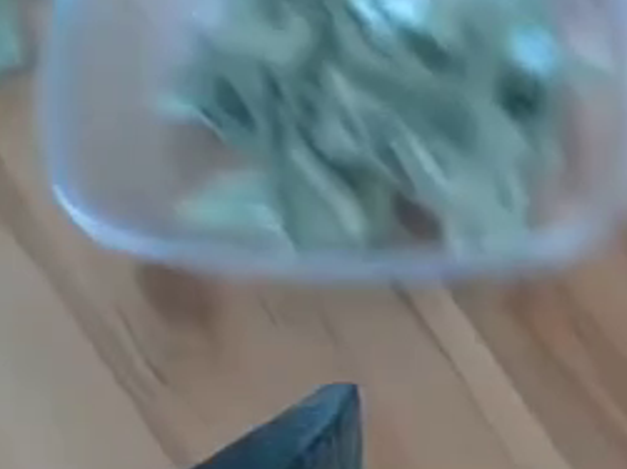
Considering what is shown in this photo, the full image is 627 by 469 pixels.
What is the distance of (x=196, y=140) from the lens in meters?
0.26

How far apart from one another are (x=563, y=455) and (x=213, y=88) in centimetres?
14.5

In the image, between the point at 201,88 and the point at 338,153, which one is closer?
the point at 338,153

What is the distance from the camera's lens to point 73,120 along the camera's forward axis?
0.27 meters

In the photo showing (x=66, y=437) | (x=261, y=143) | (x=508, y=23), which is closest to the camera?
(x=508, y=23)

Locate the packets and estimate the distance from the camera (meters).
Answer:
(348, 88), 0.217 meters

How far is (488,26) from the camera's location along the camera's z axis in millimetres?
210

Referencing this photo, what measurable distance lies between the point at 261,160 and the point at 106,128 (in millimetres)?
56

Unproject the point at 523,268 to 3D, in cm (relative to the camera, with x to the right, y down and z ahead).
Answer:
(5.9, 0.9, 22.4)

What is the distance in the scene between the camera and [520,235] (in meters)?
0.22

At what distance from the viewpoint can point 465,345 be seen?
226 mm

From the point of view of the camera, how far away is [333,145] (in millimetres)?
216

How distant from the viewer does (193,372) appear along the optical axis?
0.815 feet

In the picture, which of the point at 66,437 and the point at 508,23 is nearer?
the point at 508,23

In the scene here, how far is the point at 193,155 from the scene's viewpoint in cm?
25.5

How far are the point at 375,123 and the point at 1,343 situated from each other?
0.13 m

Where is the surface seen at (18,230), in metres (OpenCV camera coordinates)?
(-0.085, -0.001, 0.269)
